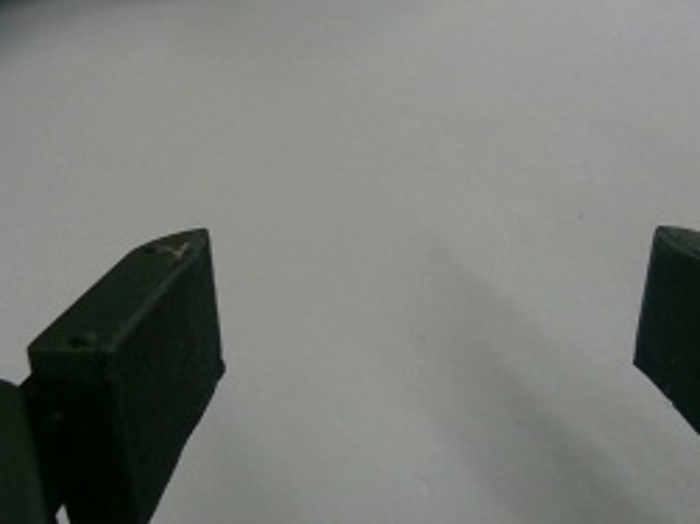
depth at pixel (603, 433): 13.9 centimeters
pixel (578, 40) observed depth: 21.3 centimeters
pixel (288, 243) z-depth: 20.1 centimeters
